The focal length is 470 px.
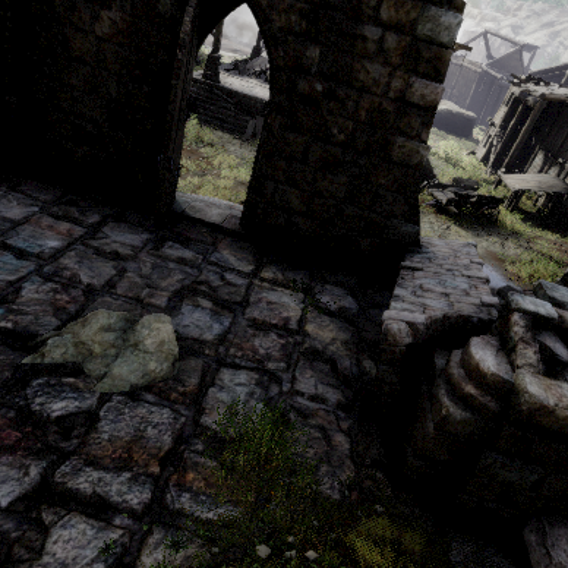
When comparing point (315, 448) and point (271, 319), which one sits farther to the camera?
point (271, 319)

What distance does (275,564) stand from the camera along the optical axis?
13.2 ft

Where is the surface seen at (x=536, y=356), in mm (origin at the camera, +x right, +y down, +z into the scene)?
(2441, 703, 4485)

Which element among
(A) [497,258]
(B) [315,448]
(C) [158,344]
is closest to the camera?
(B) [315,448]

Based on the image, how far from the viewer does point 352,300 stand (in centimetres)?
826

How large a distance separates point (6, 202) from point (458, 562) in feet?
27.1

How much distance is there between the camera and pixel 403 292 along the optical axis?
629cm

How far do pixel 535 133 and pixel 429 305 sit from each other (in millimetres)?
29298

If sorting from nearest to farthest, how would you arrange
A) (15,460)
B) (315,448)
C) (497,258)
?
(15,460) < (315,448) < (497,258)

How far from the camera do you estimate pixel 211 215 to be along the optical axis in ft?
31.0

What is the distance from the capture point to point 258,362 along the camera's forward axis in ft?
20.4

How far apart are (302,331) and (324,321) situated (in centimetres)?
56

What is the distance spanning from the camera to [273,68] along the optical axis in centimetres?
790

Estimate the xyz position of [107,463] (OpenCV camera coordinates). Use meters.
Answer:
(-1.67, 1.70, 4.45)

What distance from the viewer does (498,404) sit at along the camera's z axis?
4423 mm

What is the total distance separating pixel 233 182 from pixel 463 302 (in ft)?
40.5

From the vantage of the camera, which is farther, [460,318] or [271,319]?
[271,319]

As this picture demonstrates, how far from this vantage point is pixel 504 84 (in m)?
44.6

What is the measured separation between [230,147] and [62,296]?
15.2 metres

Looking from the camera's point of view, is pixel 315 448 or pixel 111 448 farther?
pixel 315 448

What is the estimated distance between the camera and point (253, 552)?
4043mm

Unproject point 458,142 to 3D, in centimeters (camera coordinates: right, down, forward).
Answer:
(1382, -1111, 3687)

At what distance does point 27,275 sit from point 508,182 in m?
22.8
